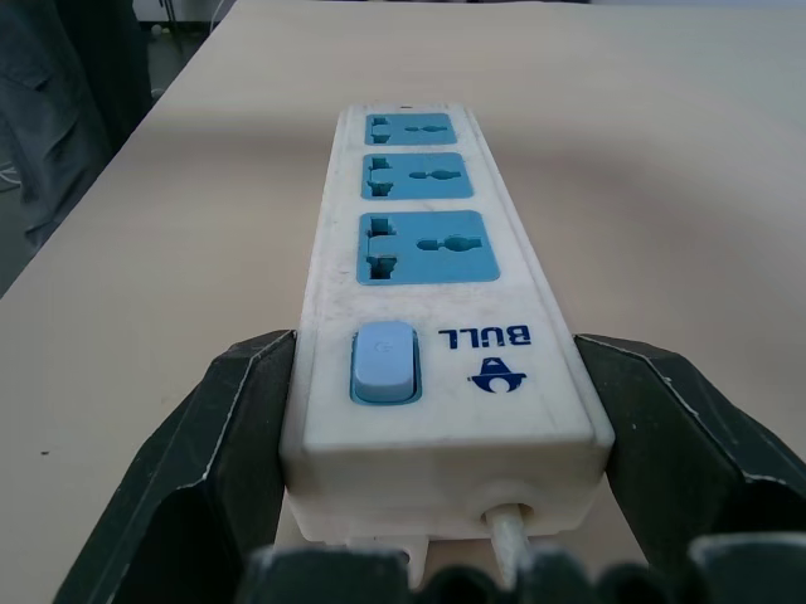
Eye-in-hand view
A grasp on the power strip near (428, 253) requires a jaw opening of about 56 millimeters.
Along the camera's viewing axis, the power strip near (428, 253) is 117 millimeters out.
